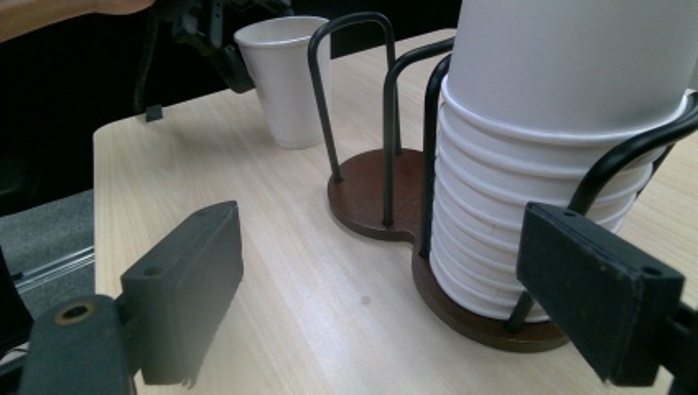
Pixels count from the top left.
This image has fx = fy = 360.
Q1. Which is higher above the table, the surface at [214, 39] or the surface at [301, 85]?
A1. The surface at [214, 39].

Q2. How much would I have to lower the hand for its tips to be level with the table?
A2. 11.3 centimetres.

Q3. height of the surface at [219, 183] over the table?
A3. 0.0 centimetres.

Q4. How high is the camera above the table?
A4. 19.0 centimetres.

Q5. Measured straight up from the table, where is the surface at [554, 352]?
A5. 0.0 centimetres.

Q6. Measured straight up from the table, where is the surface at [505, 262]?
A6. 5.8 centimetres.

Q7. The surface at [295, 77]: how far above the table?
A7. 7.5 centimetres.

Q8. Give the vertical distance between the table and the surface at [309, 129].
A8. 2.0 centimetres.

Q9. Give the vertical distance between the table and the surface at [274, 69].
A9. 8.5 centimetres.

